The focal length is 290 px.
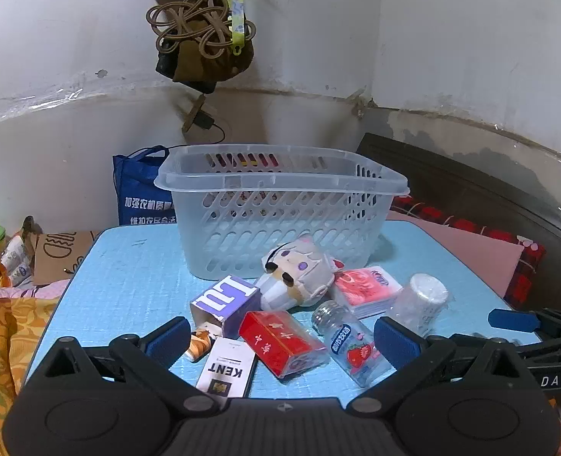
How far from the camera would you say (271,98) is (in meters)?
1.050

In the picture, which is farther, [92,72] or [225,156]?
[92,72]

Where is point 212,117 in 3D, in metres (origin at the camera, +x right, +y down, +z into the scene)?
(-0.235, -0.387, 0.922)

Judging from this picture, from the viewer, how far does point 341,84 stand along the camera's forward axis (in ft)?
3.884

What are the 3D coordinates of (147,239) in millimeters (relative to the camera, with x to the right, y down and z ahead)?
(-203, 15, 400)

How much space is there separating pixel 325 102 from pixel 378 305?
43.85 inches

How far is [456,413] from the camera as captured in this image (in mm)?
43

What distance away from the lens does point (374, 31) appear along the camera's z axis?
113.1 cm

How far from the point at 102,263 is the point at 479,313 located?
0.512 metres

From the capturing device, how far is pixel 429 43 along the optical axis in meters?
0.949

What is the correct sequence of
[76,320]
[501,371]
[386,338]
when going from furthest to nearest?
[76,320]
[386,338]
[501,371]

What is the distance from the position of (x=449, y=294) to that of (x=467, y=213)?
74.0 centimetres

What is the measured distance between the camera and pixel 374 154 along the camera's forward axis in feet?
4.167

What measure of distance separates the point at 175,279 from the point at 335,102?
115.7 centimetres

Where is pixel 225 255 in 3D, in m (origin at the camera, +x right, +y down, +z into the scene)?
(-0.060, 0.029, 0.307)

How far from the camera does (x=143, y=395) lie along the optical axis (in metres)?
0.053

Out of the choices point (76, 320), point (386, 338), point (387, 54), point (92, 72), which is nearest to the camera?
point (386, 338)

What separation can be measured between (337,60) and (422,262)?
1091 millimetres

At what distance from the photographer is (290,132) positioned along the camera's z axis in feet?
3.808

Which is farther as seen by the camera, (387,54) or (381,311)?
(387,54)

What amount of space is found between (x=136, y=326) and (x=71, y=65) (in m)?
0.883

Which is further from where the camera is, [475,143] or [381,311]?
[475,143]

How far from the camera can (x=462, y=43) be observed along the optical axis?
0.821m
